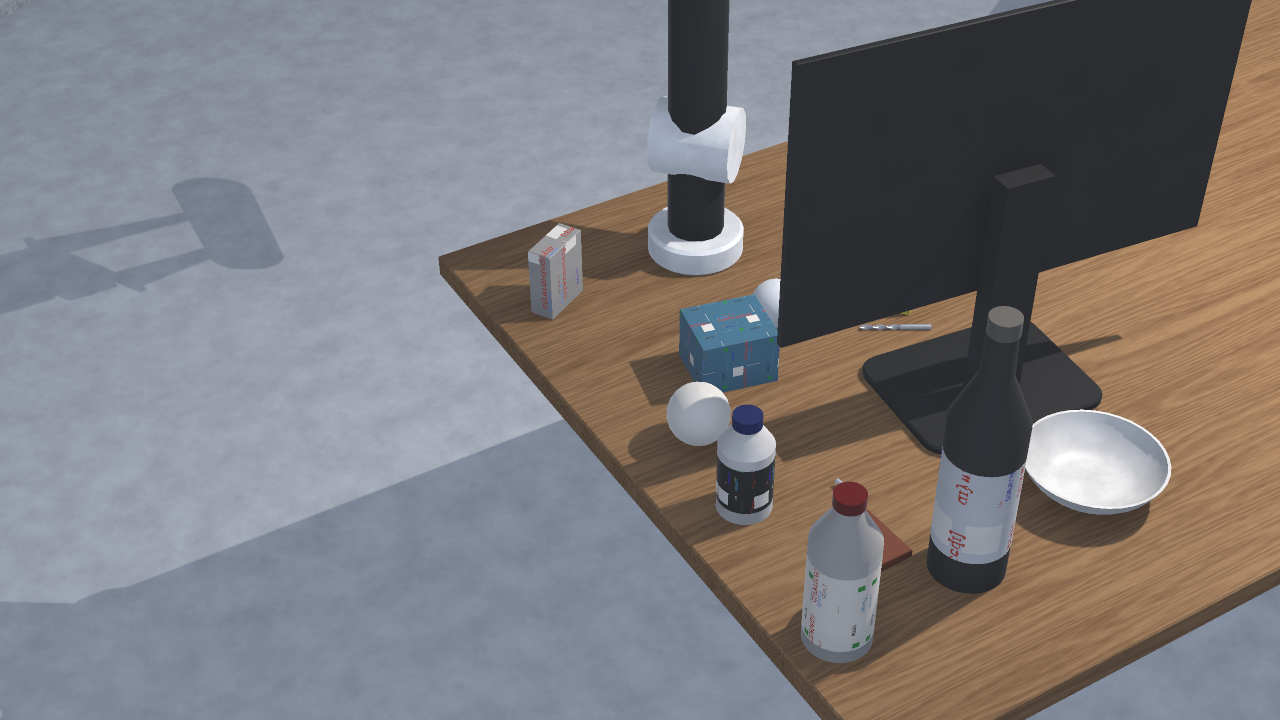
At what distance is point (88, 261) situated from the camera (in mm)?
3233

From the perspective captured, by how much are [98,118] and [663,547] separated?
1.798m

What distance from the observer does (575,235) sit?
190.8cm

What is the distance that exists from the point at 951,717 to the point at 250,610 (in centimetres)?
135.7

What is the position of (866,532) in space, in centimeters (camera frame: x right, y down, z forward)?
(19.5, 14.9, 144.3)

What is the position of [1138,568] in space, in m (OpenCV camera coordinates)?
(0.479, 0.201, 1.611)

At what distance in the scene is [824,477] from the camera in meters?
1.714

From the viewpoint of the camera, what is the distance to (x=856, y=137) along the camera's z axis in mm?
1537

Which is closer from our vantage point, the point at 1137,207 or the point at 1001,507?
the point at 1001,507

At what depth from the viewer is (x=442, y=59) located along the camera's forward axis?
12.625ft

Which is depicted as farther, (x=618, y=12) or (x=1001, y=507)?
(x=618, y=12)

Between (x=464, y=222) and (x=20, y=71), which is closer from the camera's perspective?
(x=464, y=222)

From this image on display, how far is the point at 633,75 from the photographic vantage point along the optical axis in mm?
3783

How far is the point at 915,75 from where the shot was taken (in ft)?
4.997

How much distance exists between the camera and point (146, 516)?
2.680m

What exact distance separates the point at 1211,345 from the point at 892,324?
0.356 metres

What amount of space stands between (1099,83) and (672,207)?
0.543 meters
